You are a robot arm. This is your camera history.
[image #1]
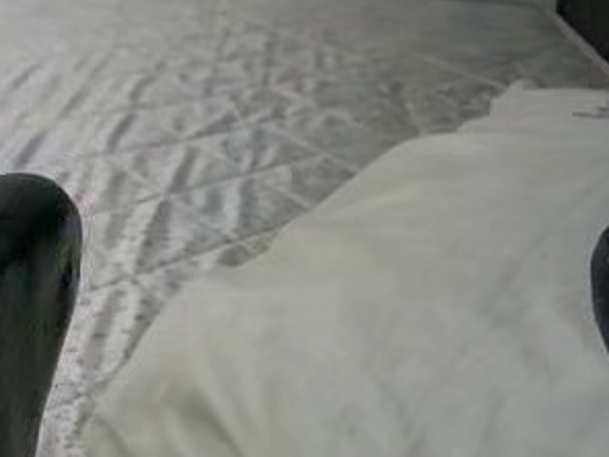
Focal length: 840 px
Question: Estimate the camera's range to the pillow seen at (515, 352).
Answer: The depth is 35.3 centimetres.

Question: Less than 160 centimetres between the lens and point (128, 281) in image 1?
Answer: Yes

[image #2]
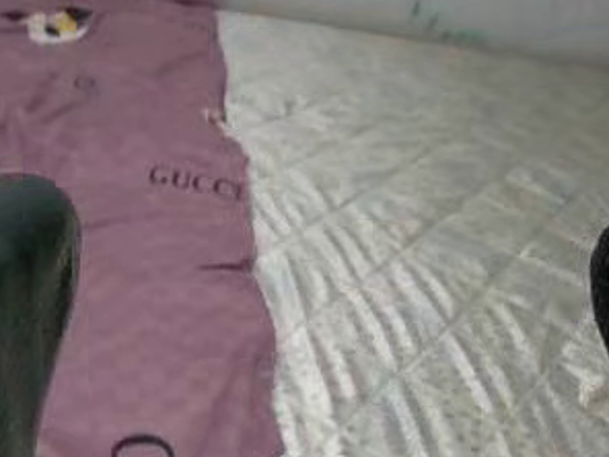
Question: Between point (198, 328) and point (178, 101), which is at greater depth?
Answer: Probably point (178, 101).

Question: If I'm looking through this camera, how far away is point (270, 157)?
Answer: It's roughly 102.9 centimetres from the lens.

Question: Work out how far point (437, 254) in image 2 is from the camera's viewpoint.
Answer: 92.2 centimetres, roughly.

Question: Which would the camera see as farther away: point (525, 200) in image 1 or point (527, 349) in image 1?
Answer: Point (525, 200) in image 1 is further away.

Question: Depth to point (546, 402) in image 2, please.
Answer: I'd say 75.4 centimetres.

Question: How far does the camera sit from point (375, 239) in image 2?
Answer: Depth: 91.8 centimetres.

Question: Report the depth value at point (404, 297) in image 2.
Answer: It's 84.0 centimetres away.

